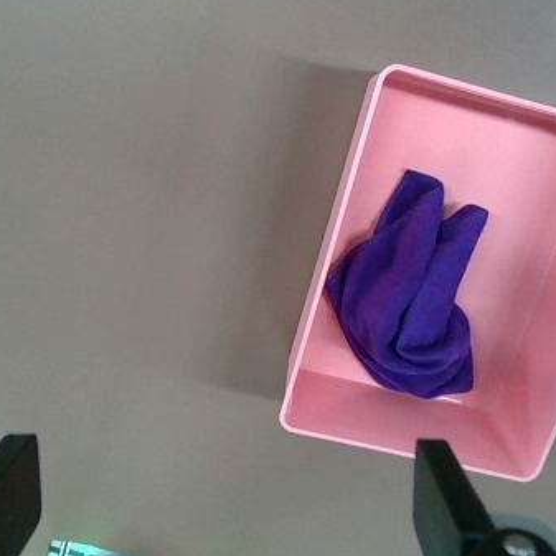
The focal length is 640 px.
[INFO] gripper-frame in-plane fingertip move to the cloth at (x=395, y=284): 0.121 meters right, 0.045 meters down
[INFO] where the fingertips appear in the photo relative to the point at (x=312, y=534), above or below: above
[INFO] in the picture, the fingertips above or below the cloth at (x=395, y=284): below
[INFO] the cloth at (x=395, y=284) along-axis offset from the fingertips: 0.404 meters
